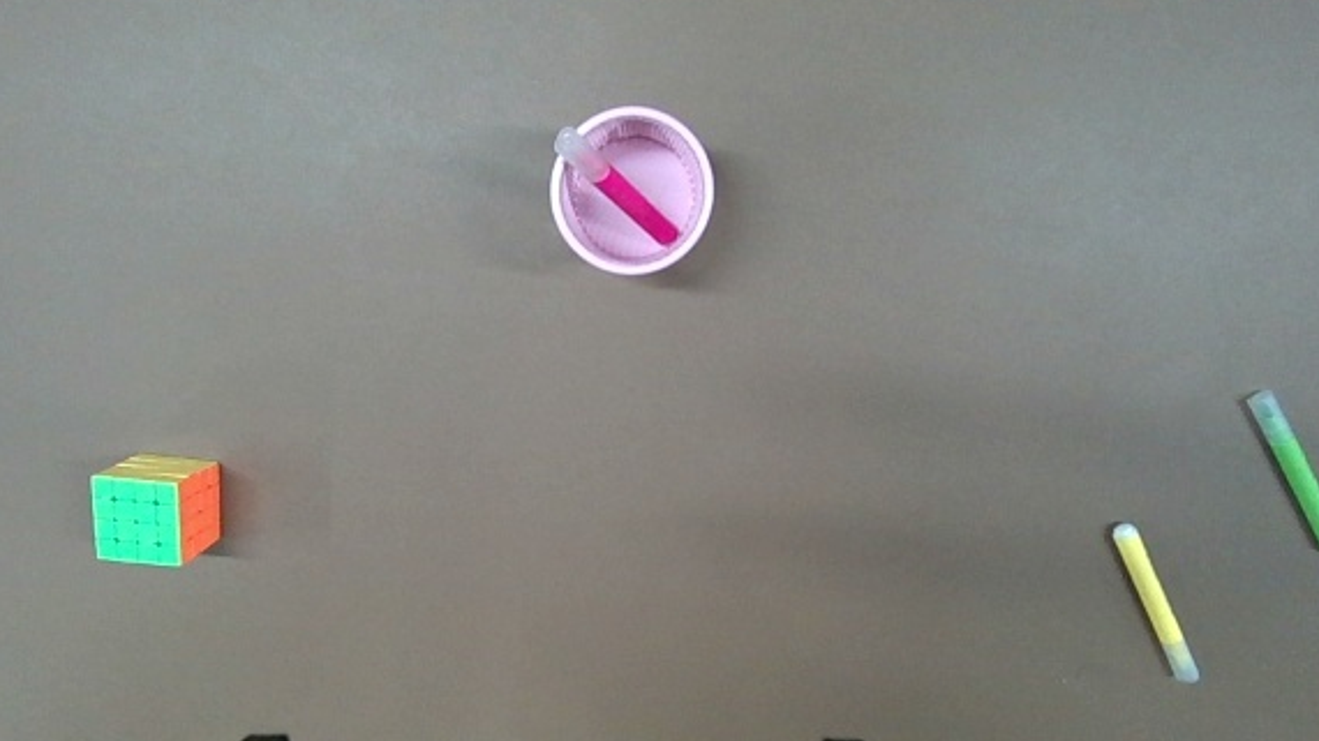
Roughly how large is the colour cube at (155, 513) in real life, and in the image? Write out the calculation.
Real size ~ 7.6 cm
Opposite edges: (155, 455), (155, 564)
Apparent size = 564 - 455 = 109 px
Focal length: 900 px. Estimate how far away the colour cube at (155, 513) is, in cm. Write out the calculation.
Distance = focal length * real size / apparent size = 900 * 7.6 / 109 = 62.8 cm
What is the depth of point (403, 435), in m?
0.62
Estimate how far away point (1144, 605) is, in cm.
62.9
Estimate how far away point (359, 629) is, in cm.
66.1
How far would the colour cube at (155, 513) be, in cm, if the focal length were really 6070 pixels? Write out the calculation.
Distance = focal length * real size / apparent size = 6070 * 7.6 / 109 = 423.2 cm
